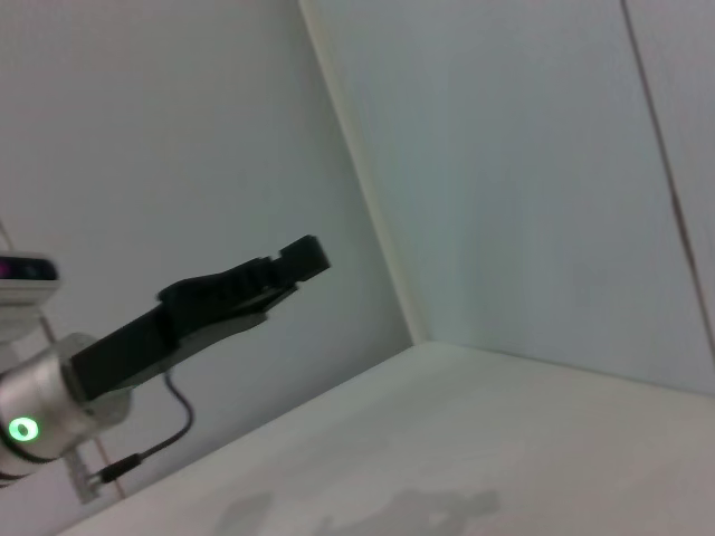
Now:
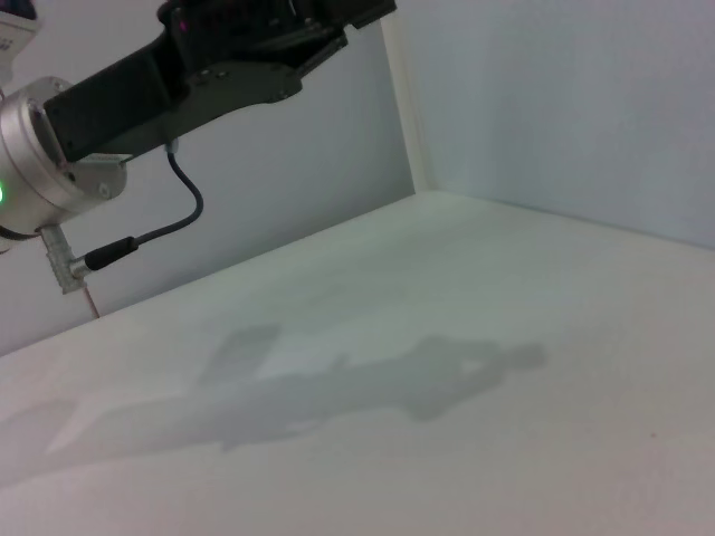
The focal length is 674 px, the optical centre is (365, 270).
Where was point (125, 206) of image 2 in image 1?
[144, 391]
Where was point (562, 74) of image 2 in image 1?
[516, 241]
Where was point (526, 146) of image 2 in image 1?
[499, 301]
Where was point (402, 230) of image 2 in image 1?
[399, 384]
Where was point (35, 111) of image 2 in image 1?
[62, 365]
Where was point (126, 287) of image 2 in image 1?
[148, 467]
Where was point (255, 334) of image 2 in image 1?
[265, 506]
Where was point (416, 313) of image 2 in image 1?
[411, 472]
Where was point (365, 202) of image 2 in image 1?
[365, 358]
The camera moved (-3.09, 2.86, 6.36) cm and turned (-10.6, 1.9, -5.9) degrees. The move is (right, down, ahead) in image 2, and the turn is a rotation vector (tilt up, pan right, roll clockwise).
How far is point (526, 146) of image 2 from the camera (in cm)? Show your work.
In image 1: (499, 301)
Lens distortion: small
Corrected for the turn = (499, 301) rotated by (10.6, -1.9, 5.9) degrees = (479, 189)
Shift in x = 479 - 526 = -47 px
Pixels from centre = 479 - 365 = 114 px
Depth = (focal length × move right - pixels from centre × move ahead) / shift = (674 × (-3.09) - 114 × 6.36) / (-47) = (-2082.66 - 725.04) / (-47) = -2807.7 / (-47) = 59.7 cm
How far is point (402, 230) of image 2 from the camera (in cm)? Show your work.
In image 1: (399, 384)
Lens distortion: small
Corrected for the turn = (399, 384) rotated by (10.6, -1.9, 5.9) degrees = (371, 260)
Shift in x = 371 - 402 = -31 px
Pixels from centre = 371 - 365 = 6 px
Depth = (focal length × move right - pixels from centre × move ahead) / shift = (674 × (-3.09) - 6 × 6.36) / (-31) = (-2082.66 - 38.16) / (-31) = -2120.82 / (-31) = 68.4 cm
